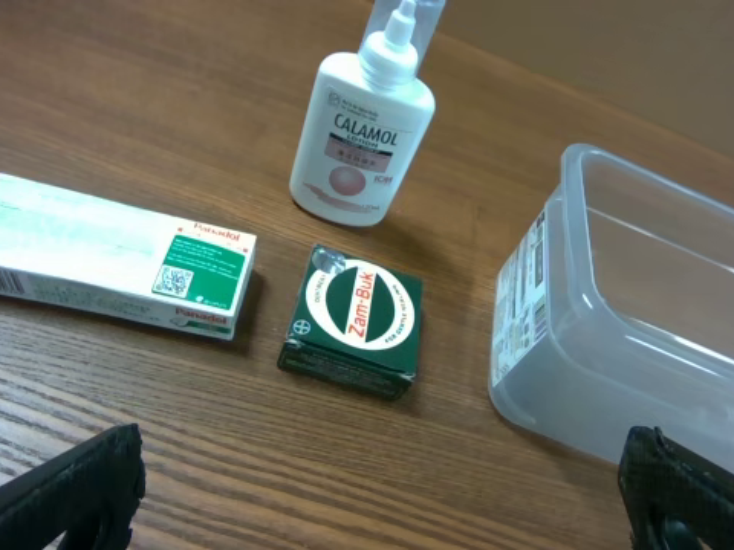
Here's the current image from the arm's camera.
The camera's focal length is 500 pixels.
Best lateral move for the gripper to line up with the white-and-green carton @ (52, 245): left.
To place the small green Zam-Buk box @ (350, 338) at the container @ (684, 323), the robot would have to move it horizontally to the right in the image.
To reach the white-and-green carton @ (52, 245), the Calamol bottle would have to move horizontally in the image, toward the left.
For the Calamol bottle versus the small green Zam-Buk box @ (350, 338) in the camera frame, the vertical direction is up.
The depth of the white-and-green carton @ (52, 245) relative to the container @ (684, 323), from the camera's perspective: closer.
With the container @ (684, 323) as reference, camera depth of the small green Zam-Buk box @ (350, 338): closer.
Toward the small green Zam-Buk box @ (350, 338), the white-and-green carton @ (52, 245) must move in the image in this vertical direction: down.
